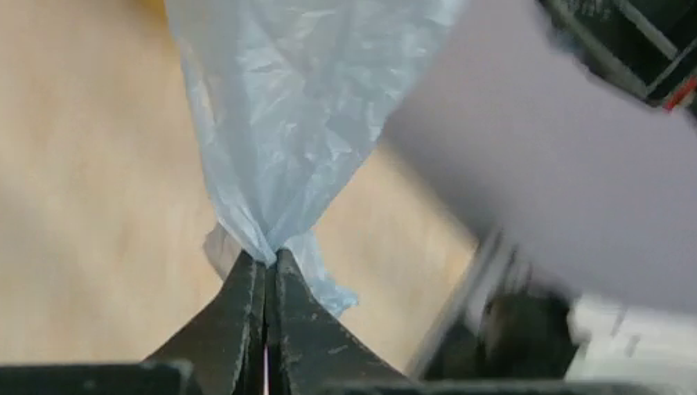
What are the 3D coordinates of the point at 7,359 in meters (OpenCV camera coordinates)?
(-0.232, 0.111, 0.381)

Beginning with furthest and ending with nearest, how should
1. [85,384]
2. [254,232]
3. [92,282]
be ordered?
[92,282]
[254,232]
[85,384]

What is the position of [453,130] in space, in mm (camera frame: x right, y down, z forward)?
(144, -94, 868)

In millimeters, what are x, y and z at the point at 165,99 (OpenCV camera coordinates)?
(-200, -107, 630)

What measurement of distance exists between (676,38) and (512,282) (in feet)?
1.847

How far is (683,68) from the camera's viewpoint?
320mm

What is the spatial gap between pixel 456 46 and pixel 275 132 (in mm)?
716

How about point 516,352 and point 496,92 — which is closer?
point 516,352

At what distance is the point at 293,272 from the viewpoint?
127mm

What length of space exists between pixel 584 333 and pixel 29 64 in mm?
562

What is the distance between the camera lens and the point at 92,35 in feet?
2.021

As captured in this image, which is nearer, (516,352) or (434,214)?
(516,352)

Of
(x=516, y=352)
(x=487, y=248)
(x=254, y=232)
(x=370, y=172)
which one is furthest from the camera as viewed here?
(x=487, y=248)

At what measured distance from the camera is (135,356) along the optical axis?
17.44 inches

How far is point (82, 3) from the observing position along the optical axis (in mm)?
633

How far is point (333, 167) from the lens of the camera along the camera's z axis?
0.156 m

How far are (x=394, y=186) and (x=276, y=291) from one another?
69.9 cm

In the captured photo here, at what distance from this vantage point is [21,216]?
0.445 meters

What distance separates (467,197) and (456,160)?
0.195 ft

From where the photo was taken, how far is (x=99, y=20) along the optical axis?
0.636 metres

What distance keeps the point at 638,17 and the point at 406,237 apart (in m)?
0.475

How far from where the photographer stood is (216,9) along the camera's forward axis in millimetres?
140

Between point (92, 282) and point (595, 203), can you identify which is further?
point (595, 203)
